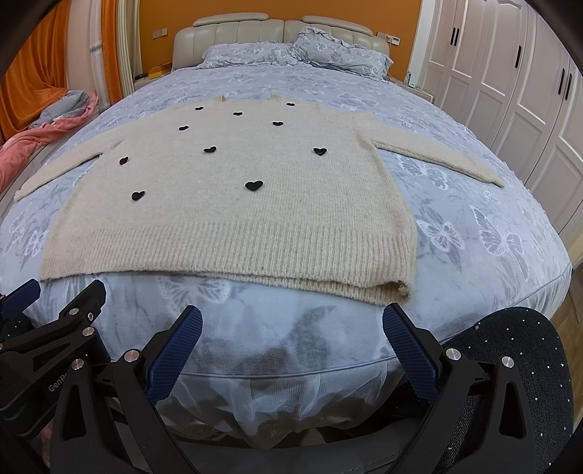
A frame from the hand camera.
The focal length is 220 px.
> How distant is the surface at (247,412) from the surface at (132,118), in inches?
Around 28 in.
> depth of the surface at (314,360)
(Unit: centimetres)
Around 15 cm.
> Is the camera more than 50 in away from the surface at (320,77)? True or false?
False.
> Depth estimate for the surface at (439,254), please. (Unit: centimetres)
Around 22 cm.
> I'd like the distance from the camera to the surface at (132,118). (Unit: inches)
Around 18 in.
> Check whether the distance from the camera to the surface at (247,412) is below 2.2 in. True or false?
False.
